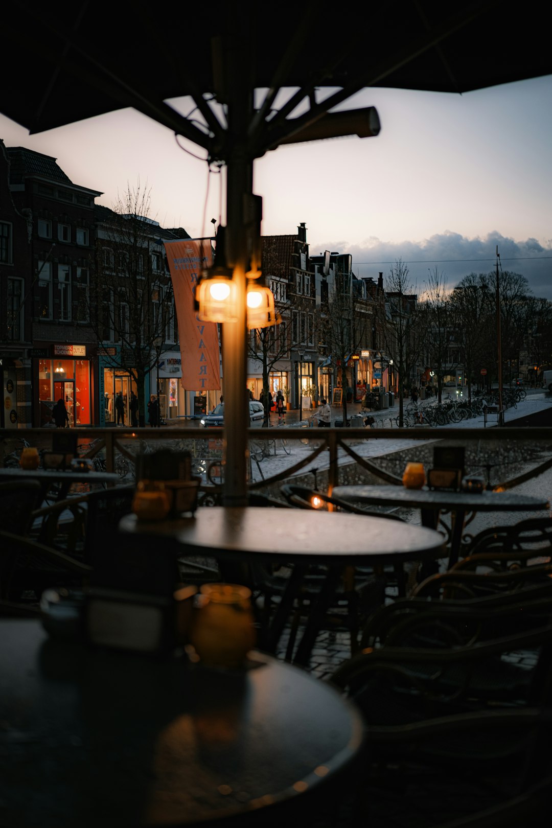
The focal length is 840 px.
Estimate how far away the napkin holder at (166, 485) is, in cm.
377.9
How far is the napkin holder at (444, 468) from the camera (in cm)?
518.4
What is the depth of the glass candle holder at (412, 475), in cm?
508.2
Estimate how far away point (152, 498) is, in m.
3.58
